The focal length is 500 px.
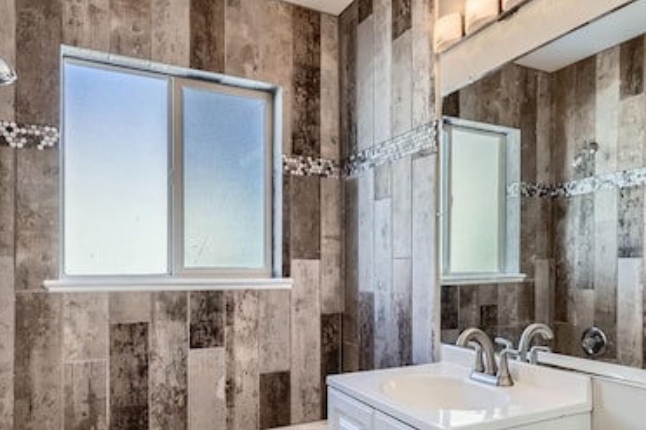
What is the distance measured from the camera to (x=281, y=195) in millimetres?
2707

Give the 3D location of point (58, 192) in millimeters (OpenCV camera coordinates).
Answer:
(-1121, -80, 2326)

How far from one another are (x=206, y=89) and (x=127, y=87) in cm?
36

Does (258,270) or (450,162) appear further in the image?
(258,270)

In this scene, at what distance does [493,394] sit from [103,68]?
2262mm

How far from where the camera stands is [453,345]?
189cm

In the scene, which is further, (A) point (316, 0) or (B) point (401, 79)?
(A) point (316, 0)

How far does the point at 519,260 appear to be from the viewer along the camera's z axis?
5.41 ft

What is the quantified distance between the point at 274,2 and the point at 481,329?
2005mm

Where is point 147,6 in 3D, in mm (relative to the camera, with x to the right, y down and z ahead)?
(-785, -939, 2534)

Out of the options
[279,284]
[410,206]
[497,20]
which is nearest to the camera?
[497,20]

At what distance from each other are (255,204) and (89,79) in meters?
0.94

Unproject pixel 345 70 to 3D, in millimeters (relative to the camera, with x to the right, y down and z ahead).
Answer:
(141, -768, 2817)

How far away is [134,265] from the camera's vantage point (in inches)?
100

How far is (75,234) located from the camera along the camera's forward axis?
247 cm

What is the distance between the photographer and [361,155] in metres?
2.63

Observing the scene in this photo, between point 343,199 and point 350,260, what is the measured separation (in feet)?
1.17

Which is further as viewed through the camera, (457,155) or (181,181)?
(181,181)

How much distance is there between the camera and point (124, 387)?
7.59 ft

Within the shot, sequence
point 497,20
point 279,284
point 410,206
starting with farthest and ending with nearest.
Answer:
point 279,284 > point 410,206 > point 497,20

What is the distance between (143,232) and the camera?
8.50ft

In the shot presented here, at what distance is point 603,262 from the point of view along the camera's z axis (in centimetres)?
137

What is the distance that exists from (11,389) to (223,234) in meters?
1.14
